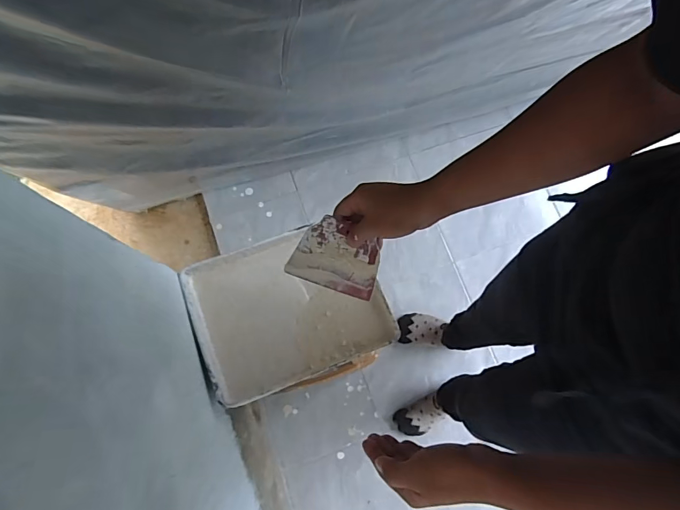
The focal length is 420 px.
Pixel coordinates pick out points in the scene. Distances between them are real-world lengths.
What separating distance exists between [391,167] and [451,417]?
785mm

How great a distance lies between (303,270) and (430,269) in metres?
0.814

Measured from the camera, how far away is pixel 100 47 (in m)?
0.519

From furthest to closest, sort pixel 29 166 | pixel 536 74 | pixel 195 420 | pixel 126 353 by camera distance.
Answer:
pixel 536 74 → pixel 29 166 → pixel 195 420 → pixel 126 353

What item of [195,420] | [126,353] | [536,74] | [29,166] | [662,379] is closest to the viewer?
[662,379]

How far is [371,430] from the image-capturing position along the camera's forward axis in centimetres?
119.4

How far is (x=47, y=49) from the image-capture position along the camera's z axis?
1.626ft

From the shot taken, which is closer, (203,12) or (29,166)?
(203,12)

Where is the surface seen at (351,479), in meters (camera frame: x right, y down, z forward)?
(0.032, 0.631, 1.171)

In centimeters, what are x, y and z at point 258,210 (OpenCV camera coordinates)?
(-26.0, -14.1, 132.9)

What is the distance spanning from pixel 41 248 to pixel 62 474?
0.634ft

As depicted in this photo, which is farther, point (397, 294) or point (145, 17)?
point (397, 294)

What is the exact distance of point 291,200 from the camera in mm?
1335

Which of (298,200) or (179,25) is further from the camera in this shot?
(298,200)

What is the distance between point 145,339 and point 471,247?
1.032 meters

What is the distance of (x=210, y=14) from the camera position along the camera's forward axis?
51.9 cm

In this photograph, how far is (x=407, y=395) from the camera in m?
1.212

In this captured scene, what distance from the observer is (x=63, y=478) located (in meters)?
0.310

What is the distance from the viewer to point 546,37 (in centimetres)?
96.0

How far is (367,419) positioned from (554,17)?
1085 millimetres

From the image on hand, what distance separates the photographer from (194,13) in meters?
0.507

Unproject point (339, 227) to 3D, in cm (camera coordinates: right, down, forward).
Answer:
(-0.1, -3.5, 53.6)

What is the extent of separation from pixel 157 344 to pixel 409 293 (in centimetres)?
84.6
